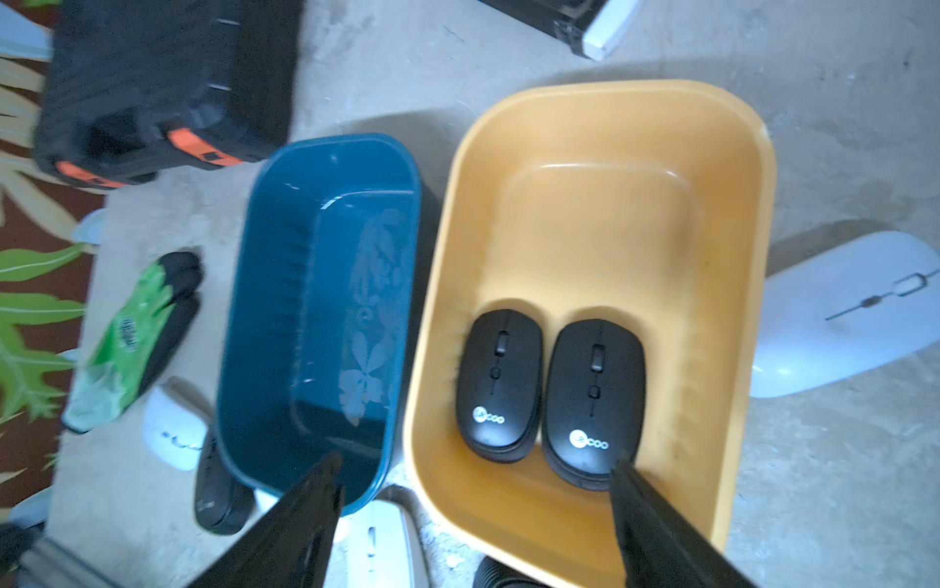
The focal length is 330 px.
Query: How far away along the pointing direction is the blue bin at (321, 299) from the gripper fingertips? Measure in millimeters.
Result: 215 millimeters
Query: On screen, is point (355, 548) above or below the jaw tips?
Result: below
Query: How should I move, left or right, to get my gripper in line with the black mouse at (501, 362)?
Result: right
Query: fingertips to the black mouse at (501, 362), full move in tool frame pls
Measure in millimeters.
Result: right by 21 millimeters, down by 50 millimeters, forward by 117 millimeters
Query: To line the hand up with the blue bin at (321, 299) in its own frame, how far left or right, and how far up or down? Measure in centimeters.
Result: left by 14.1 centimeters, down by 5.8 centimeters
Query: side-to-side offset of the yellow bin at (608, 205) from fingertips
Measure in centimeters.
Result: right by 9.7 centimeters
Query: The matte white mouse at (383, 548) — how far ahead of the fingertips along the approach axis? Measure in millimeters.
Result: 77 millimeters
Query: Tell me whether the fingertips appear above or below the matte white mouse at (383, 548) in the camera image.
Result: above
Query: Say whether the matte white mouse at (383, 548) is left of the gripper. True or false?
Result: true
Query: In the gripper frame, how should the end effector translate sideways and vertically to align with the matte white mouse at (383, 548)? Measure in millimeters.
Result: left by 63 millimeters, down by 179 millimeters
